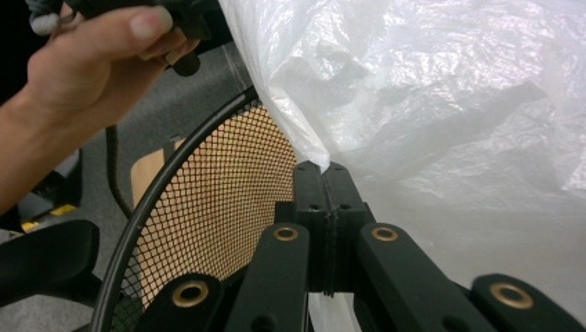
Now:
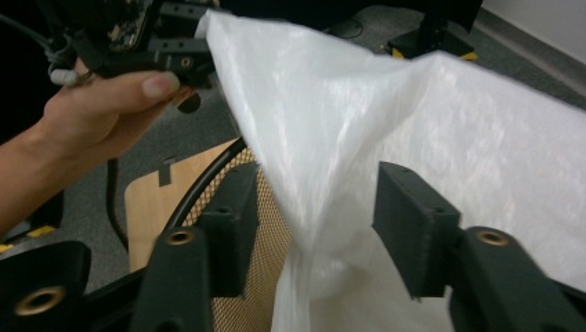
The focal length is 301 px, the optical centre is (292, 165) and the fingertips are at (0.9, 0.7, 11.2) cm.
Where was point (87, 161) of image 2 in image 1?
[83, 128]
